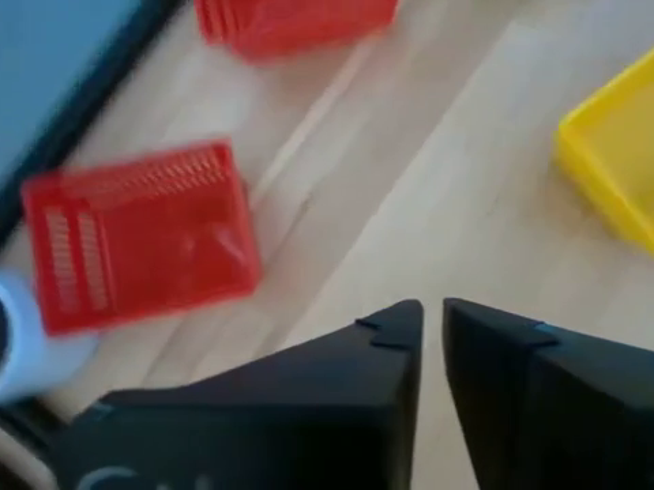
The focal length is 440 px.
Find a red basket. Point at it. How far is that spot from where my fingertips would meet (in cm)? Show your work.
Where the fingertips would meet: pixel (429, 326), depth ≈ 11.0 cm
Red basket: pixel (141, 223), depth ≈ 35.6 cm
Ahead = object depth − fingertip depth = 35.6 − 11.0 = 24.6 cm
Right of the fingertips ≈ -21.1 cm
Down from the fingertips ≈ -4.0 cm
Total distance = √(ahead² + right² + down²) = √(24.6² + (-21.1)² + (-4.0)²) = 32.7 cm
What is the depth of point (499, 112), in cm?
36.4
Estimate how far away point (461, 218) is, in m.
0.355
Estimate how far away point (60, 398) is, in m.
0.345
